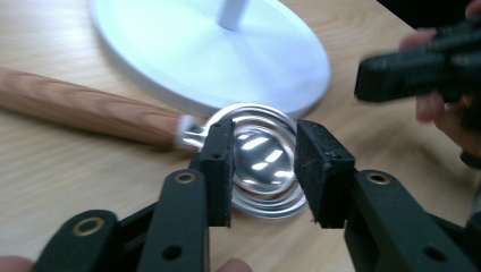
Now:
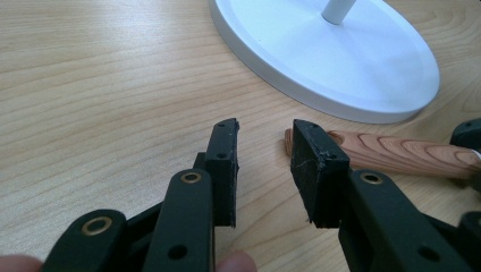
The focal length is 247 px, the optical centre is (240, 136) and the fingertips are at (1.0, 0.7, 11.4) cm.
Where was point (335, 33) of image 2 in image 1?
[229, 39]
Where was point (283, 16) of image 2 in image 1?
[174, 24]
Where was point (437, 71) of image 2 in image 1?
[328, 71]
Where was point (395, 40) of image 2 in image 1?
[291, 42]
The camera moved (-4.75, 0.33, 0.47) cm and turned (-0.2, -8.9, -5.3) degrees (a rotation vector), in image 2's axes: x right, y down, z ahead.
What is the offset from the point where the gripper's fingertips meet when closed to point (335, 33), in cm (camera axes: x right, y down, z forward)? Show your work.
Same point in image 1: (229, 39)
Lens distortion: small
Without the rotation = (229, 39) rotated by (0.2, 8.9, 5.3) degrees = (277, 38)
Parallax in x = 277 - 335 = -58 px
Pixels from centre = 277 - 240 = 37 px
Depth = (focal length × move right - pixels from centre × move ahead) / parallax = (247 × (-4.75) - 37 × 0.47) / (-58) = (-1173.25 - 17.39) / (-58) = -1190.64 / (-58) = 20.5 cm
Right of the camera = (x - centre x) × depth / focal length = (335 - 240) × 20.5 / 247 = 7.9 cm
Down from the camera = (y - centre y) × depth / focal length = (33 - 136) × 20.5 / 247 = -8.5 cm
From the fingertips = (right, down, depth) - fingertips = (7.9, -8.5, 20.5) - (1.0, 0.7, 11.4) = (6.9, -9.2, 9.1) cm
Would closing now pinch that exact spot? no
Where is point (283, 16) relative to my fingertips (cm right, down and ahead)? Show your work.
Same point in image 1: (174, 24)
Lens distortion: small
Without the rotation = (174, 24) rotated by (0.2, 8.9, 5.3) degrees = (224, 22)
Parallax in x = 224 - 283 = -59 px
Pixels from centre = 224 - 240 = -16 px
Depth = (focal length × move right - pixels from centre × move ahead) / parallax = (247 × (-4.75) - (-16) × 0.47) / (-59) = (-1173.25 - (-7.52)) / (-59) = -1165.73 / (-59) = 19.8 cm
Right of the camera = (x - centre x) × depth / focal length = (283 - 240) × 19.8 / 247 = 3.4 cm
Down from the camera = (y - centre y) × depth / focal length = (16 - 136) × 19.8 / 247 = -9.6 cm
From the fingertips = (right, down, depth) - fingertips = (3.4, -9.6, 19.8) - (1.0, 0.7, 11.4) = (2.4, -10.3, 8.4) cm
Would closing now pinch that exact spot? no
